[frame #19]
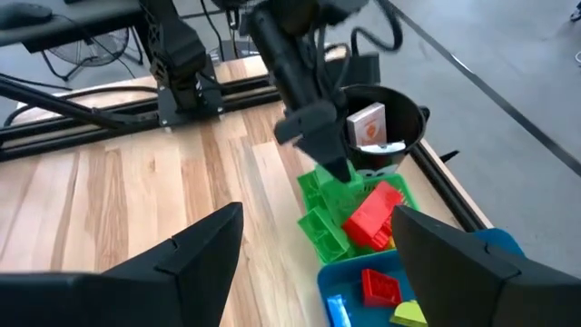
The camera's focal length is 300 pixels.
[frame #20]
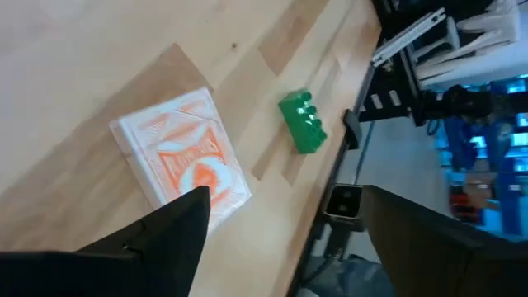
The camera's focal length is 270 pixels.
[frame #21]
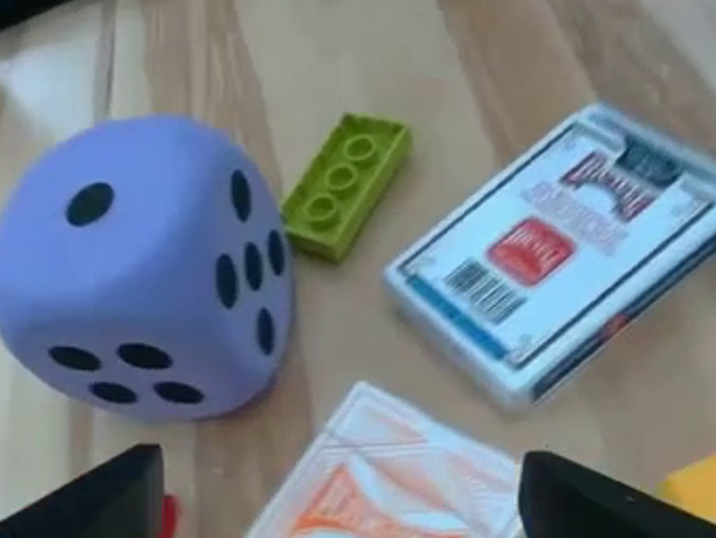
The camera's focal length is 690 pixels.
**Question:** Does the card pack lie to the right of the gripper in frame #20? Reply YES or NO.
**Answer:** NO

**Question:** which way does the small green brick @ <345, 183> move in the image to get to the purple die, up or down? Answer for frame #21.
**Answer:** down

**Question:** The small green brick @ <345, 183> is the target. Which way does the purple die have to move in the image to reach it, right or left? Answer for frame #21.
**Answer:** right

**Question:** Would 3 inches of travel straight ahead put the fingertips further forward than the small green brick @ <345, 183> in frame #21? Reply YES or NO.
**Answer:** NO

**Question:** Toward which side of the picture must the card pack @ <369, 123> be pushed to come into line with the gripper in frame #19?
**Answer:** left

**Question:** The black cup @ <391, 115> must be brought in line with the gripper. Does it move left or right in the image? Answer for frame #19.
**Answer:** left

